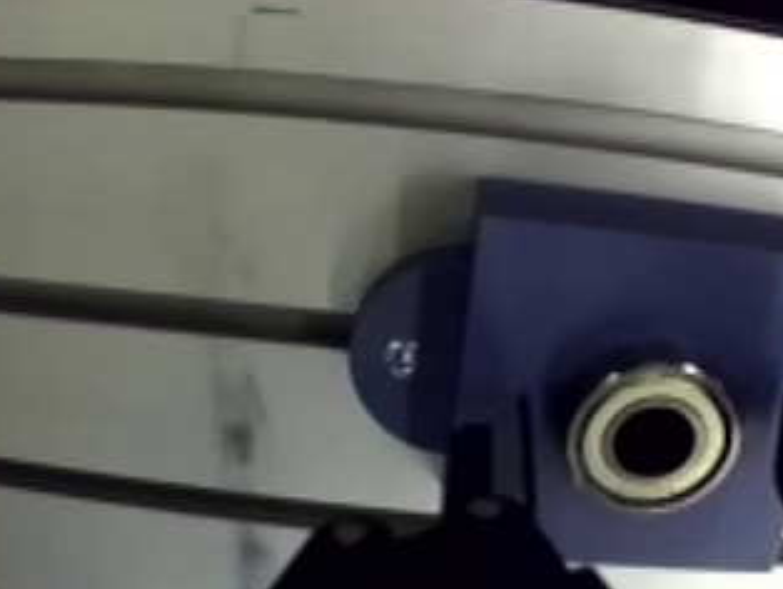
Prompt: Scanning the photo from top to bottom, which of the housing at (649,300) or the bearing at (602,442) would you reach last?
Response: the bearing

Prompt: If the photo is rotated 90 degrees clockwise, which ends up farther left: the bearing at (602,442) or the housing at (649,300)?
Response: the bearing

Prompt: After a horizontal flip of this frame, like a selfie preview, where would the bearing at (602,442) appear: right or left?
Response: left

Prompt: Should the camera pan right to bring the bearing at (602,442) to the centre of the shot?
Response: yes

